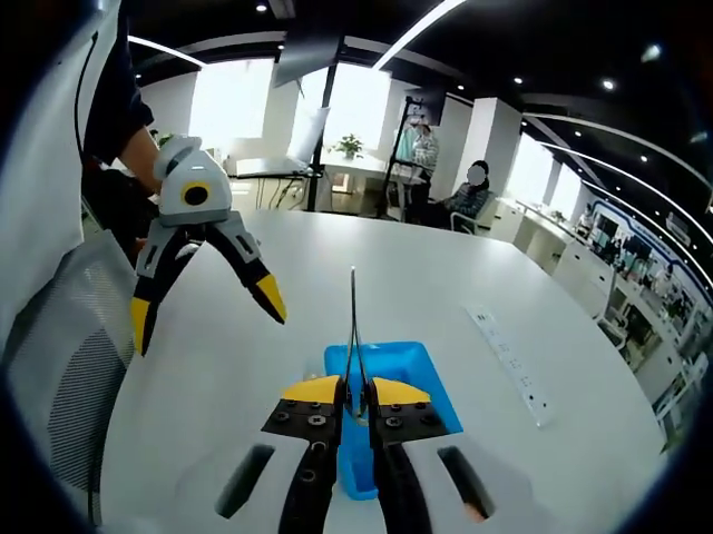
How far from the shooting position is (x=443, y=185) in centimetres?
411.3

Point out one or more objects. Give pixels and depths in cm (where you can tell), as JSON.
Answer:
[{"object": "container", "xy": [402, 362], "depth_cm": 28.4}, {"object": "tweezers", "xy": [352, 316]}]

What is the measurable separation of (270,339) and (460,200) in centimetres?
225.2

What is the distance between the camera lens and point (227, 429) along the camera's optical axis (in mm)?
178

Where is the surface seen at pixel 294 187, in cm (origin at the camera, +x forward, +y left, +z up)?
(360.8, 103.6, 140.2)

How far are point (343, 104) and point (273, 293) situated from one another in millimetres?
4240

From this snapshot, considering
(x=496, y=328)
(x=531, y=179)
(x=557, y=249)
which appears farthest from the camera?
(x=531, y=179)

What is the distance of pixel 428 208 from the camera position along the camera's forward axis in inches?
88.57

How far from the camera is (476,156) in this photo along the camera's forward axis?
11.275 ft

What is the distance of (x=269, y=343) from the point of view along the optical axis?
29.4cm

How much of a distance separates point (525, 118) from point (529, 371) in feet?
17.284

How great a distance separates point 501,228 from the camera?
2777 millimetres

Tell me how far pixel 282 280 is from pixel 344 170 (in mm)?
1947

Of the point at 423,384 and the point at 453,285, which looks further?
the point at 453,285

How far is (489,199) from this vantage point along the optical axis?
6.428 feet

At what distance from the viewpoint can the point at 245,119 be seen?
3.257 meters

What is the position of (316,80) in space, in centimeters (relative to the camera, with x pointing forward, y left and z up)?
(292.6, 68.0, 320.6)

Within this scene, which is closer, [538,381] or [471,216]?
[538,381]
